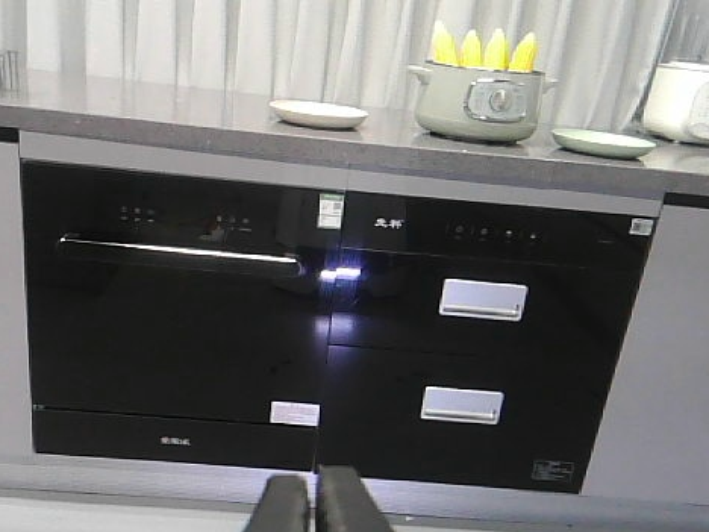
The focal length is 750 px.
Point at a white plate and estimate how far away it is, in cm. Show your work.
Location: (349, 117)
Endpoints: (272, 108), (361, 121)
Apparent size = sqrt((361 - 272)^2 + (121 - 108)^2) = 90 px
Physical size: about 17.0 cm
Distance = focal length * physical size / apparent size = 750 * 17.0 / 90 = 141.7 cm
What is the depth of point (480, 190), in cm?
137.7
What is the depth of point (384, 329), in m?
1.48
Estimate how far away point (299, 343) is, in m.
1.49
